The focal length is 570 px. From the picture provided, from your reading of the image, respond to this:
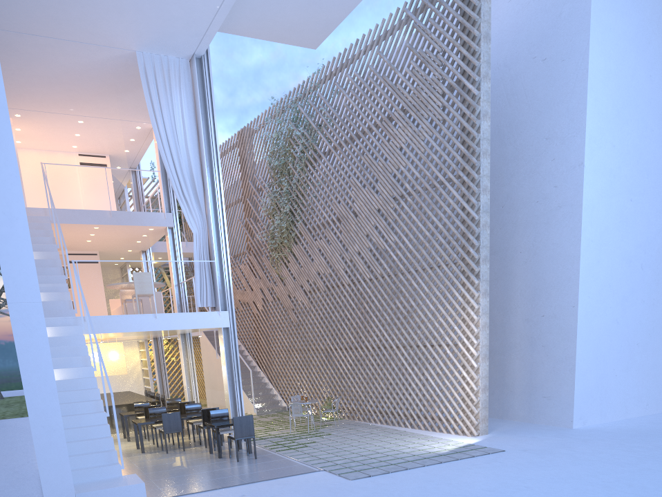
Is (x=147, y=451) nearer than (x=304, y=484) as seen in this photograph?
No

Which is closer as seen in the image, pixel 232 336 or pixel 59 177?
pixel 232 336

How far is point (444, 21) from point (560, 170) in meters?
1.69

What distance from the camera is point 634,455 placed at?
170 inches

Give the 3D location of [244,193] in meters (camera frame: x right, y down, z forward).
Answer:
(-1.34, -0.76, 9.76)

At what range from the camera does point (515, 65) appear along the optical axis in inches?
273

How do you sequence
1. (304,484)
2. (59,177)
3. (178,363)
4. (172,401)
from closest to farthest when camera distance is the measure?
(304,484), (172,401), (59,177), (178,363)

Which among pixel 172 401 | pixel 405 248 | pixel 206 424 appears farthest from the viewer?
pixel 172 401

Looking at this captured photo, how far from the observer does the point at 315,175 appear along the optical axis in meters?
8.00

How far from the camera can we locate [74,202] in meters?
8.73

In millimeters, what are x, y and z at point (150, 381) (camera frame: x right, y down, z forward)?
(-3316, 2303, 10349)

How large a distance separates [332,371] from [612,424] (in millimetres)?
3445

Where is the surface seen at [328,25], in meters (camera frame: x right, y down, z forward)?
(-0.03, -1.96, 6.68)

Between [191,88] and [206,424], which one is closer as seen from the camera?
[206,424]

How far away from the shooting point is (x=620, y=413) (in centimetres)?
600

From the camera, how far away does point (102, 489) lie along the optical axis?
3639 millimetres

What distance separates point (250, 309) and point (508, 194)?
14.6 feet

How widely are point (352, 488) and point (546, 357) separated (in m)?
3.17

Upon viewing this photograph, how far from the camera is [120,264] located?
10.8 meters

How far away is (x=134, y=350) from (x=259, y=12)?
6.76 meters

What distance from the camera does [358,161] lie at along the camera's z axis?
7.28 meters

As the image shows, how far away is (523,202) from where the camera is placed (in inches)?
260

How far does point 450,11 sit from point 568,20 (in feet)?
3.66
